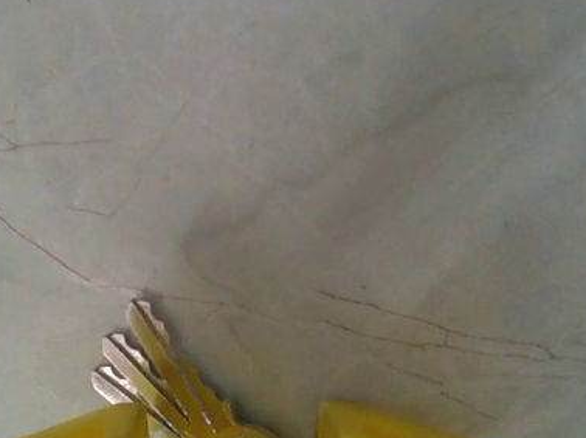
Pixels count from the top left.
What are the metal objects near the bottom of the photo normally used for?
They are normally used for opening and closing locks.
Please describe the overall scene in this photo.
A few metal keys lie fanned out on a pale, greyish surface with thin brown vein-like lines and darker, cloudy streaks. Two yellow gripper fingers are partly visible along the bottom edge of the photo.
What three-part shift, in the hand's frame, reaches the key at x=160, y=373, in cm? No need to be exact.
1 left, 0 up, 1 forward
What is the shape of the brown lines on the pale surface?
The brown lines are thin, irregular and branching in places, like veins or cracks.
